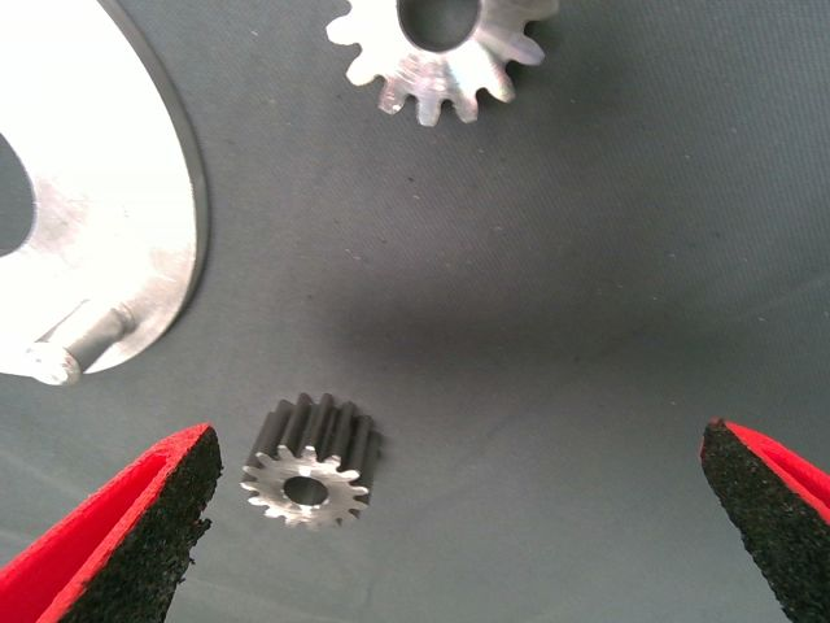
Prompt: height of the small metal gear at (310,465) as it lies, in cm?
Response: 2.4

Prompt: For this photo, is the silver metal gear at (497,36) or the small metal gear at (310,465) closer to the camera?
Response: silver metal gear

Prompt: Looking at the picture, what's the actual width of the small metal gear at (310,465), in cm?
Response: 3.9

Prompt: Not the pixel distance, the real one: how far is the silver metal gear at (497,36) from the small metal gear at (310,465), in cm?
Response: 12.5

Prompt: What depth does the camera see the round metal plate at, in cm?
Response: 11.9

